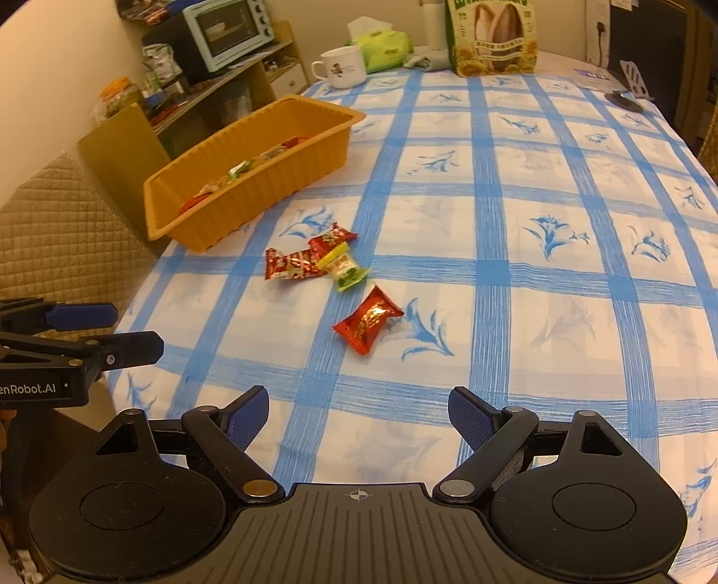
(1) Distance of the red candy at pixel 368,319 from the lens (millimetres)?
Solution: 238
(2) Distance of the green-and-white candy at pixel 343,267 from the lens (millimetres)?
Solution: 280
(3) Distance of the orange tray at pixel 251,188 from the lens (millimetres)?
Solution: 332
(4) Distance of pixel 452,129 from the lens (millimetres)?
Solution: 402
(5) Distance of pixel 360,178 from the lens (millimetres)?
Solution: 370
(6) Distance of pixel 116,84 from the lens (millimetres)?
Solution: 674
